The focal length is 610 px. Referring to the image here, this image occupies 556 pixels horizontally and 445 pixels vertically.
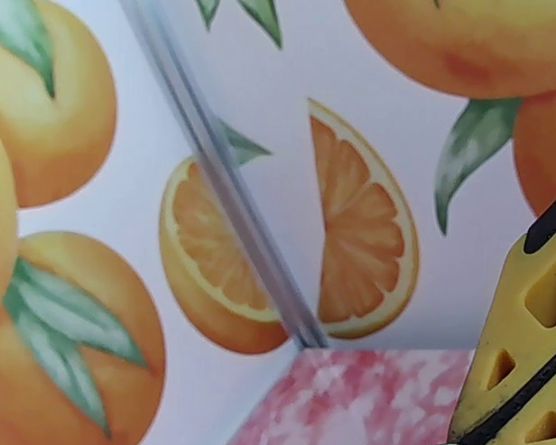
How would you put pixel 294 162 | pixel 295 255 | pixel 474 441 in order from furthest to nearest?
pixel 295 255 → pixel 294 162 → pixel 474 441

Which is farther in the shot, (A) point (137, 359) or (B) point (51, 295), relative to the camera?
(A) point (137, 359)

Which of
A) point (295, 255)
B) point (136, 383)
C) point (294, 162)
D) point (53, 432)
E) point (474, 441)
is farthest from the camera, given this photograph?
point (295, 255)

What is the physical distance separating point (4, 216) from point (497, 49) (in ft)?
1.702

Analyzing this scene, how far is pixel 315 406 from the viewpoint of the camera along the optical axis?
0.724 metres

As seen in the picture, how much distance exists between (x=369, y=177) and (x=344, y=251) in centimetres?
12.2

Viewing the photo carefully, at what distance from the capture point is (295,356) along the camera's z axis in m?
0.857

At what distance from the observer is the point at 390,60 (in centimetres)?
60.0

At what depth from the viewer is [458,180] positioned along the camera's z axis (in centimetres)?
62.8

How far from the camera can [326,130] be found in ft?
2.268

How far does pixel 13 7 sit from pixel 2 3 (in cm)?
1.5

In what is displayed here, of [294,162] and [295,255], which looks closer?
[294,162]

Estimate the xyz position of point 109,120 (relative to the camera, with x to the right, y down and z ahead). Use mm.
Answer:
(-203, -121, 699)

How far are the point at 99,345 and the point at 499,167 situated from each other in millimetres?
473

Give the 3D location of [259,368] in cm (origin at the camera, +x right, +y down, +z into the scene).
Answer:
(-2.8, 19.8, 82.1)

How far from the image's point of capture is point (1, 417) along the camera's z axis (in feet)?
1.820

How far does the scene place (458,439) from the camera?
79 mm

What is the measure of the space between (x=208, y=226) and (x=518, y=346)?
72.3 centimetres

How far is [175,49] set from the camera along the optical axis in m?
0.746

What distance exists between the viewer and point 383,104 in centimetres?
63.2

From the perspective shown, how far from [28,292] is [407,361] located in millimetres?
449

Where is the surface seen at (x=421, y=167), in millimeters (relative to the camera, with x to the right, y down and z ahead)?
(154, -60, 647)

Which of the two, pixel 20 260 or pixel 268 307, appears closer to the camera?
pixel 20 260
